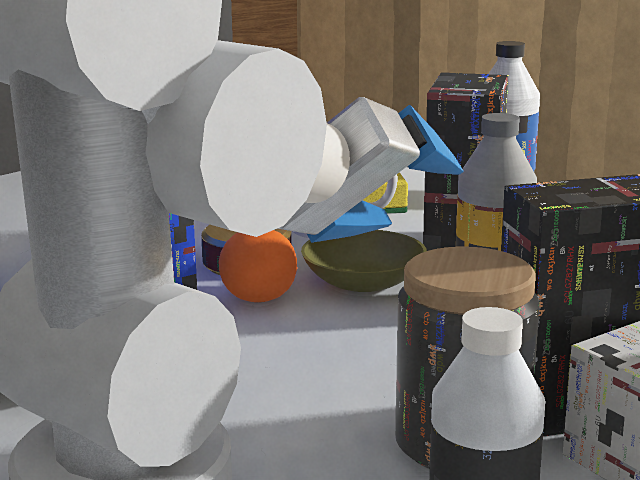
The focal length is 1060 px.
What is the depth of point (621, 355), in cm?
64.3
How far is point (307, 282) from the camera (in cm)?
96.5
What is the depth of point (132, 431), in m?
0.56
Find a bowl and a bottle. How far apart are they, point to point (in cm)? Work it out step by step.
Bowl: pixel (362, 258), depth ≈ 99.8 cm
Bottle: pixel (487, 405), depth ≈ 52.4 cm
Difference in the image plane ≈ 7.7 cm
Depth difference = 99.8 - 52.4 = 47.4 cm
Straight-line distance = √(difference in the image plane² + depth difference²) = √(7.7² + 47.4²) = 48.0 cm
